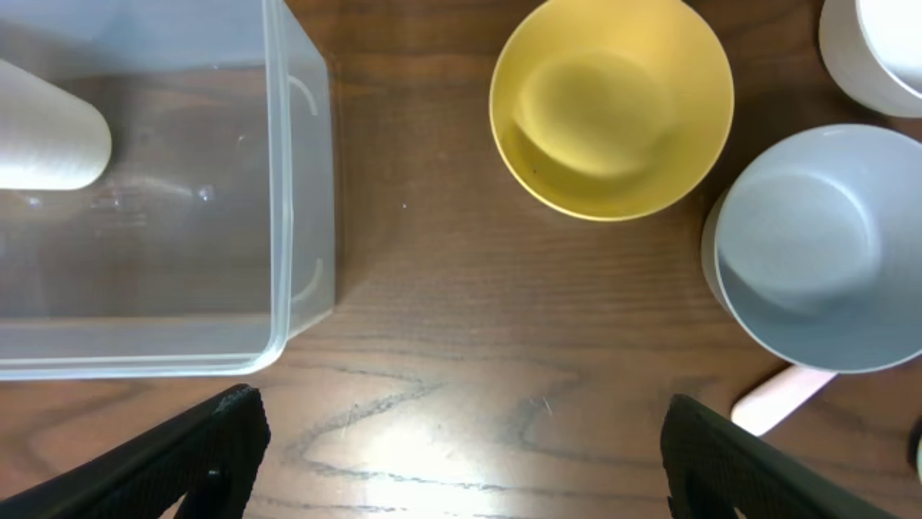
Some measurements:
Q1. What two moves in the plane at right angles to the fingers would put the TCP in line with the yellow bowl located at (612, 85)? Measure in centimeters. Leave out the unit. Use signs: + is right and down.
A1. 9.0, -4.9

Q2. how far forward must the claw go to be level with the container located at (167, 261)
Measure in centimeters. Leave out the unit.
A2. 19.7

Q3. How far in the gripper's pointing direction does the yellow bowl located at (612, 85) lie beyond the fingertips? Measure in centimeters. Leave out the unit.
A3. 21.9

Q4. how far left-right is the container located at (167, 261) relative to the hand
Measure in centimeters. Leave out the unit. Positive means right.
A4. -18.7

